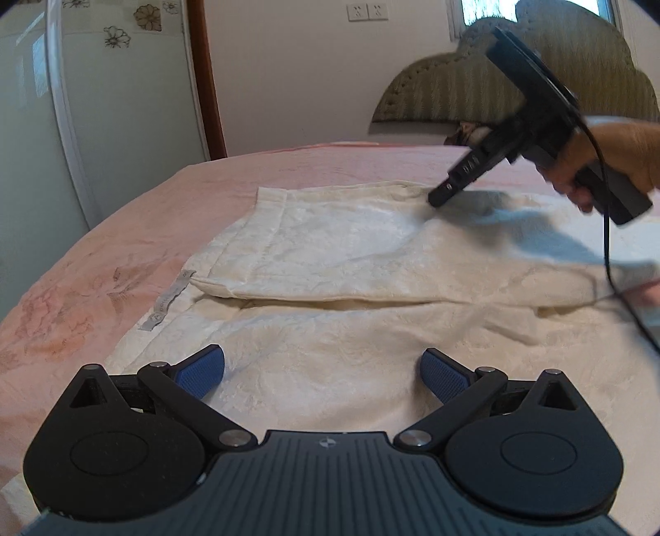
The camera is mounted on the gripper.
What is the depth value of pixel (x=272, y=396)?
roughly 12.4cm
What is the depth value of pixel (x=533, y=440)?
roughly 5.1cm
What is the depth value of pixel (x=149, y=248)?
roughly 28.1cm
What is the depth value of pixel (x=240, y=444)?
roughly 5.9cm
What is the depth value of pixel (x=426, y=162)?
roughly 46.3cm
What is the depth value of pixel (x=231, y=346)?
roughly 14.7cm
